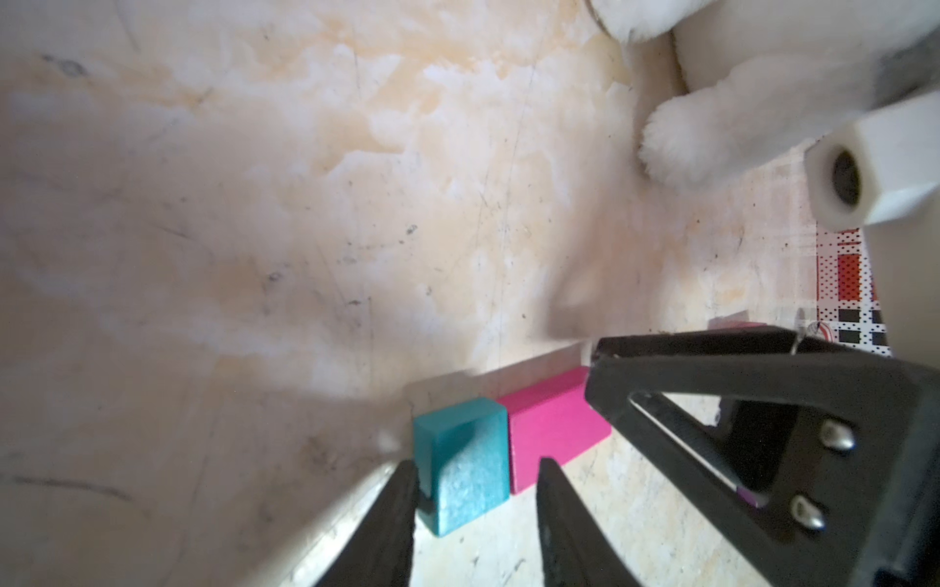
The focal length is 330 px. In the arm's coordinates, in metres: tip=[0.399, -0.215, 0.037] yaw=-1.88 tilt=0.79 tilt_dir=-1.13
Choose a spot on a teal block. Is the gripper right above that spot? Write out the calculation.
Teal block: pixel (460, 458)
Where the gripper would land: (458, 466)
Offset right in the picture ≈ 0.000 m
Offset up in the picture ≈ 0.002 m
Picture right, in the arm's axes = (cos(yaw), sin(yaw)) = (cos(-1.88), sin(-1.88)) = (-0.304, -0.953)
Picture up, in the arm's axes = (-sin(yaw), cos(yaw)) = (0.953, -0.304)
Move = offset right · picture right + offset up · picture up = 0.000 · (-0.304, -0.953) + 0.002 · (0.953, -0.304) = (0.002, -0.001) m
New position = tip + move = (0.399, -0.215) + (0.002, -0.001) = (0.401, -0.216) m
Length of the move = √(0.002² + (-0.001)²) = 0.002 m
Lined up (within 0.02 m)? 0.002 < 0.02, so yes
